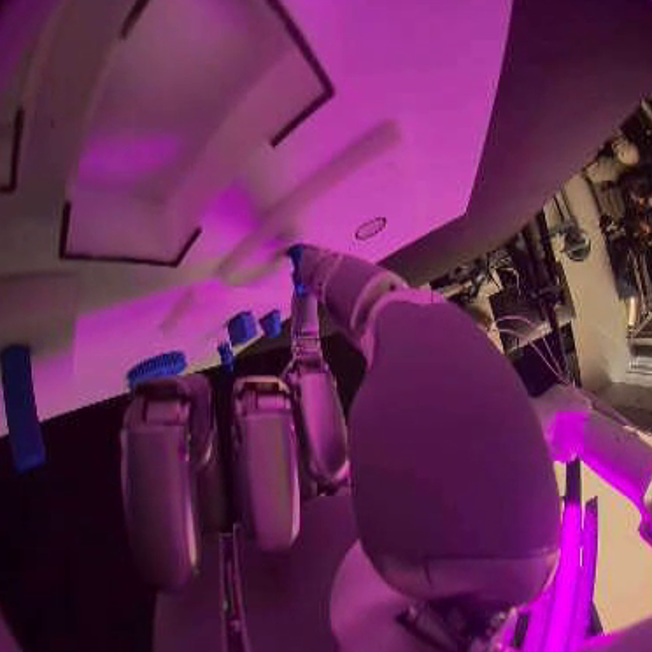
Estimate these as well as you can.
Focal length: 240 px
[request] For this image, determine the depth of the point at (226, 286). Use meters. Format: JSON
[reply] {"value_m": 0.140}
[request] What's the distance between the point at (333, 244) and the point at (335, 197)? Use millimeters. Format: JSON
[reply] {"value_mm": 44}
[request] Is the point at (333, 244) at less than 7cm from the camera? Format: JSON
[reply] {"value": false}
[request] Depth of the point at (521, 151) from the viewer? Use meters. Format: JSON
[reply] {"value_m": 0.118}
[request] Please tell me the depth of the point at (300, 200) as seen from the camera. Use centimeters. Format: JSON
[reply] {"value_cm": 10.0}
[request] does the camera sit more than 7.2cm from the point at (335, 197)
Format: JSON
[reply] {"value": true}
